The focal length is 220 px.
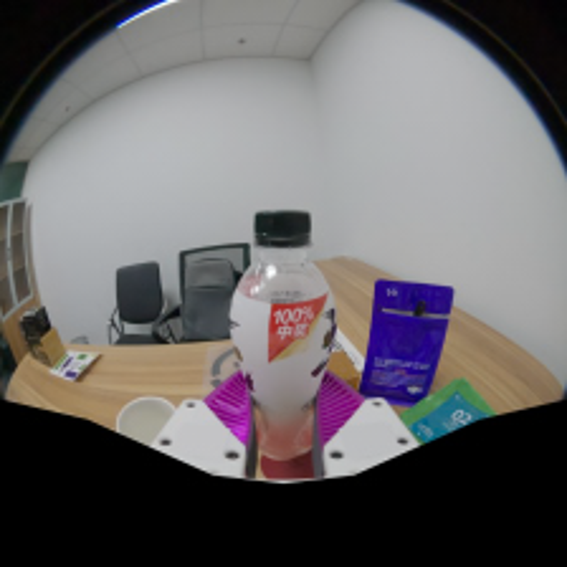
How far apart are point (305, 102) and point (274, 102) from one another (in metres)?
0.242

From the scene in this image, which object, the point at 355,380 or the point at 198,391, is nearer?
the point at 355,380

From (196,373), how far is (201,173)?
4.550 feet

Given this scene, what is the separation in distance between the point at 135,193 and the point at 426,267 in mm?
1838

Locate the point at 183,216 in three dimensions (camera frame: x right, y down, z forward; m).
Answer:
(-0.702, -0.464, 1.389)

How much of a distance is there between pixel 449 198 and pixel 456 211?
0.174 feet

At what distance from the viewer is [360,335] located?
49.6cm

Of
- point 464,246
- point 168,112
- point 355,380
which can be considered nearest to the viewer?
point 355,380

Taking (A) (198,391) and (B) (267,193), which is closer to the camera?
(A) (198,391)

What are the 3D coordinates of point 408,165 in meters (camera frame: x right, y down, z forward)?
(0.509, -0.478, 0.702)

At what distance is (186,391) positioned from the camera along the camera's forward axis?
345 millimetres

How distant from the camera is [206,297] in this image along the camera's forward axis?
3.404 feet

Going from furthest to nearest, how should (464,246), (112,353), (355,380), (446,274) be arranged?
1. (446,274)
2. (464,246)
3. (112,353)
4. (355,380)

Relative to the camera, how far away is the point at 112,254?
1330mm

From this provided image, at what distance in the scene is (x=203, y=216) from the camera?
1.417 metres

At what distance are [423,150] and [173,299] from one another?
1.765 metres

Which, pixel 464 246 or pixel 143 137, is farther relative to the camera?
pixel 143 137

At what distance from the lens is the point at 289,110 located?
1.298 metres

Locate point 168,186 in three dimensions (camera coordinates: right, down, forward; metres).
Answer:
(-0.820, -0.686, 1.306)

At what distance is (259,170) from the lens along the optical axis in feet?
4.602

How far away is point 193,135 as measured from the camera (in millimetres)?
1234

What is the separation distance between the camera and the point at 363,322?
1.820 feet

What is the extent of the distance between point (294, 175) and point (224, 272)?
2.931 feet
